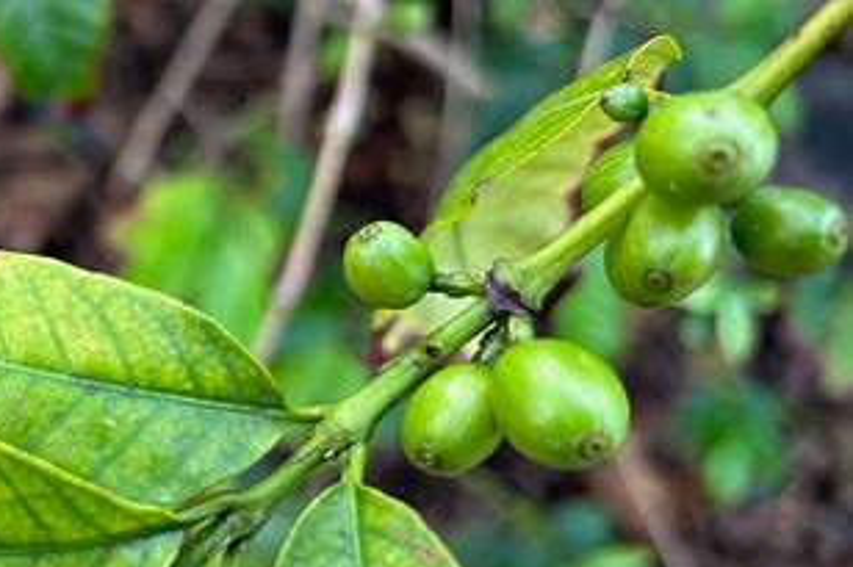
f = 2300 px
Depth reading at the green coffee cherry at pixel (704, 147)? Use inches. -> 8.8 inches.
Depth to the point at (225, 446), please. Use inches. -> 9.6 inches.
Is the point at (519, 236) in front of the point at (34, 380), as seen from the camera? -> No.
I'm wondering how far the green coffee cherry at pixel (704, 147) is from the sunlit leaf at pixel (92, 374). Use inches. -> 2.6 inches.
